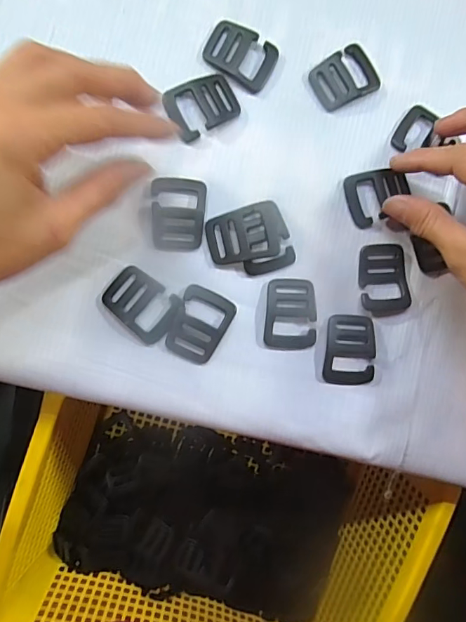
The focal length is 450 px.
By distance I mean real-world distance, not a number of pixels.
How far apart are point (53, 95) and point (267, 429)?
21.0cm

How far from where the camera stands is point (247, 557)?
0.41m

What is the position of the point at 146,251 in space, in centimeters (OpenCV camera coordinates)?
(-5.2, -3.6, 26.8)

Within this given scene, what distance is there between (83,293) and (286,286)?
12.3 centimetres

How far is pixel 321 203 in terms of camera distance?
286 millimetres

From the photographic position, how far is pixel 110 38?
270mm

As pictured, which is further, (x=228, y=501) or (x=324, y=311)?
(x=228, y=501)

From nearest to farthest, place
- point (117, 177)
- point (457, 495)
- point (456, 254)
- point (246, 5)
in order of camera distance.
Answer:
point (117, 177)
point (456, 254)
point (246, 5)
point (457, 495)

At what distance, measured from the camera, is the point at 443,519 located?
33.3 centimetres

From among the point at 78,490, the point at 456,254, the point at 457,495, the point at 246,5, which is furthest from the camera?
the point at 78,490

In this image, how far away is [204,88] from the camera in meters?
0.27

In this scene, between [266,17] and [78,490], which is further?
[78,490]

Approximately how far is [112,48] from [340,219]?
174 millimetres

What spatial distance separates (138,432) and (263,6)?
0.35 m

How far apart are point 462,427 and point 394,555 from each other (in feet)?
0.47

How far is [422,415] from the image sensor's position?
290 millimetres

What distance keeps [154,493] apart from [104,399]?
0.18m

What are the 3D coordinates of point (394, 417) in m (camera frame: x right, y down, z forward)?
(0.105, 0.069, 0.289)

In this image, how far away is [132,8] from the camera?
27.3cm

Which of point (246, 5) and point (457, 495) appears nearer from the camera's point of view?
point (246, 5)

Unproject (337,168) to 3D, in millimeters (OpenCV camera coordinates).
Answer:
(67, -92, 288)

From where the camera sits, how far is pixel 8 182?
6.83 inches

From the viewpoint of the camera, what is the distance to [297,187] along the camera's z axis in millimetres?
284
